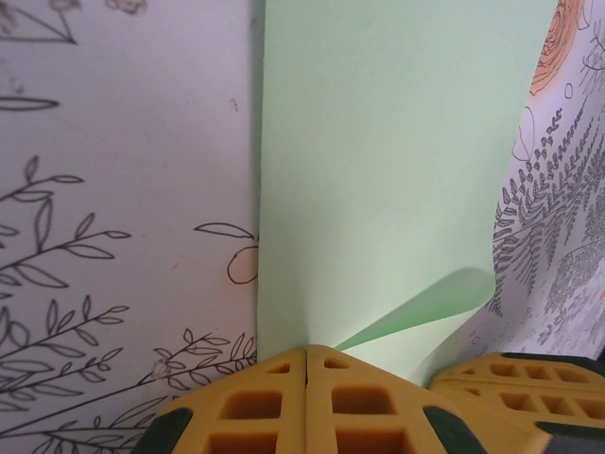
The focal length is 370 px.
1. Let me know the depth of point (231, 397). In centimetres, please. Return JSON.
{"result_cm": 7.0}
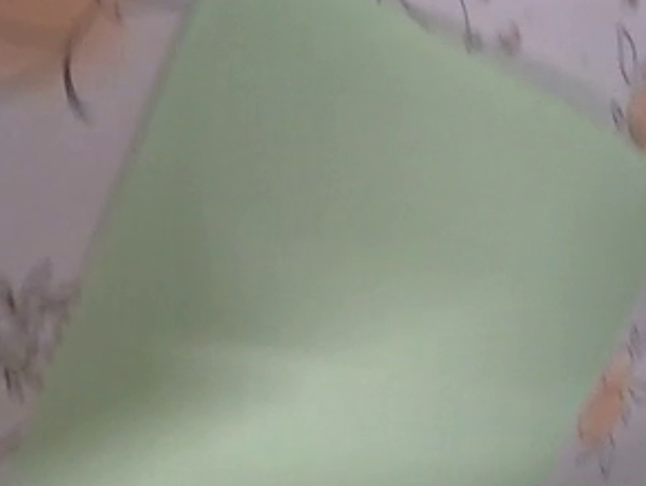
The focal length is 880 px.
2. Let me know the depth of point (564, 362). In centimetres, please. Return JSON.
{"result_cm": 15.5}
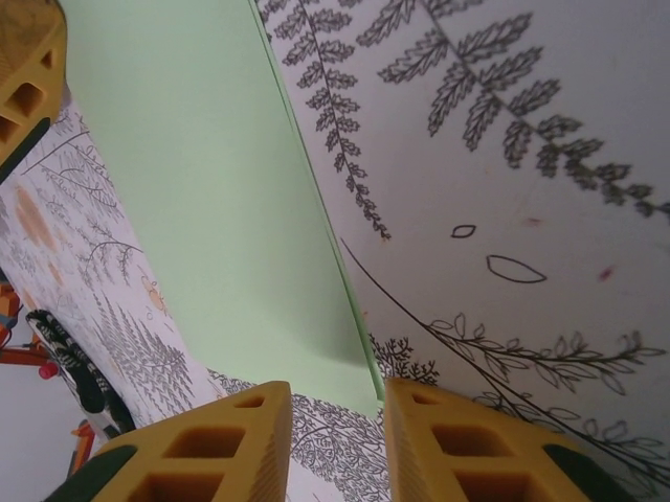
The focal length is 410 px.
3. Let me know the depth of point (307, 133). In centimetres, please. Return JSON.
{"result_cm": 7.6}
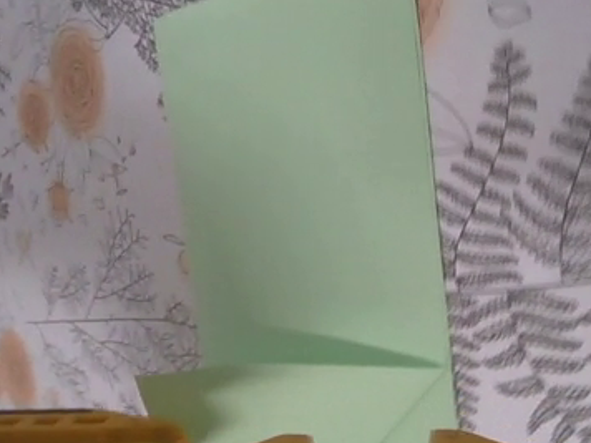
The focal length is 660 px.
4. Let me know the depth of point (503, 335). In centimetres, please. Return JSON.
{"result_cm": 13.7}
